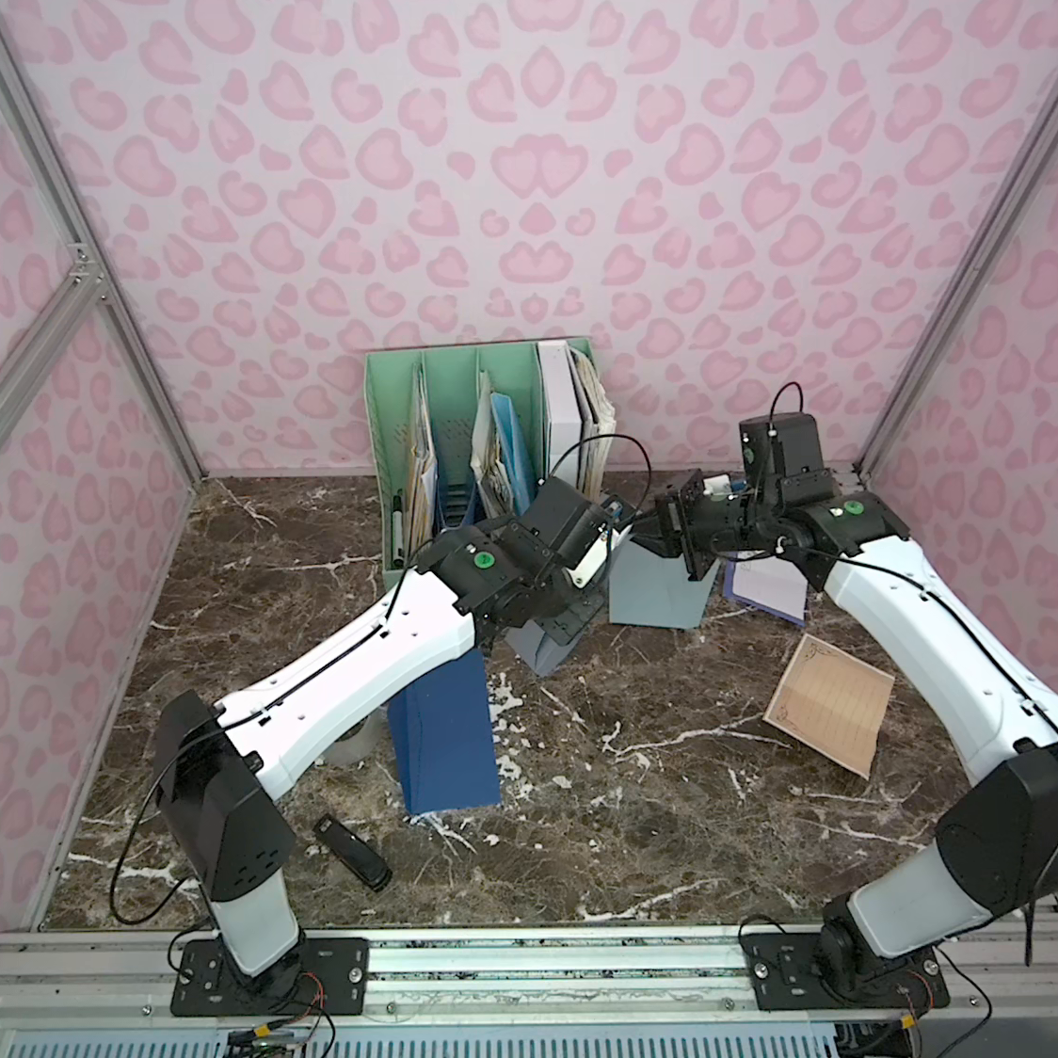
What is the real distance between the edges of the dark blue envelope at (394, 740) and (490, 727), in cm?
12.7
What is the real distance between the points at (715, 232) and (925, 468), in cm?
52.7
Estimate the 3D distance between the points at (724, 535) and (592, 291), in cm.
50.1
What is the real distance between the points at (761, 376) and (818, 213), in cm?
26.4
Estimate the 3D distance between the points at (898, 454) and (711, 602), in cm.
45.5
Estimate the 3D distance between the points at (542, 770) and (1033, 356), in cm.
82.2
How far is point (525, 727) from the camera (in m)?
0.933
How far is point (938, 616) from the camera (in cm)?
50.5
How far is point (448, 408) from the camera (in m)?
1.074
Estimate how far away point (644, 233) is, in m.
0.956
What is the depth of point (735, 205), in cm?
93.4
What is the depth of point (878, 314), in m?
1.045
